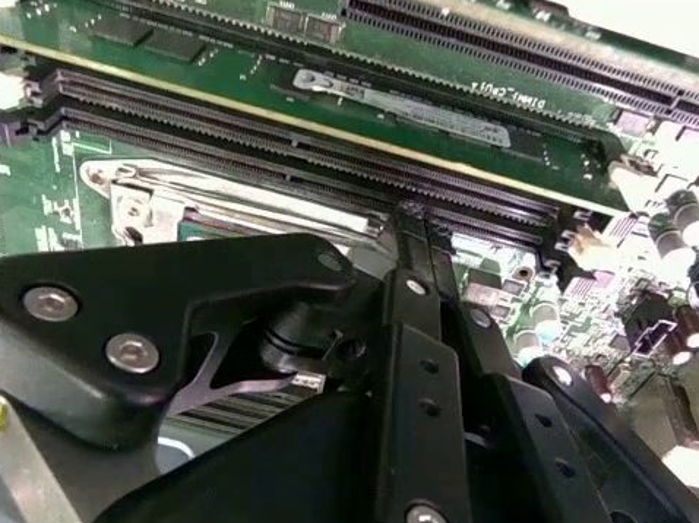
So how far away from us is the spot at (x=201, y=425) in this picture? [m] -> 0.233 m
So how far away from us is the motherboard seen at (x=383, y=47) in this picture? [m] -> 0.134 m
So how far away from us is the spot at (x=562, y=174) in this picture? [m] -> 0.122 m
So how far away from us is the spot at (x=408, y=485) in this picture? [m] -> 0.065 m
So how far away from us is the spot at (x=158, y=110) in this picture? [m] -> 0.147 m
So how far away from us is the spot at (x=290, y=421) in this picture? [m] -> 0.078 m
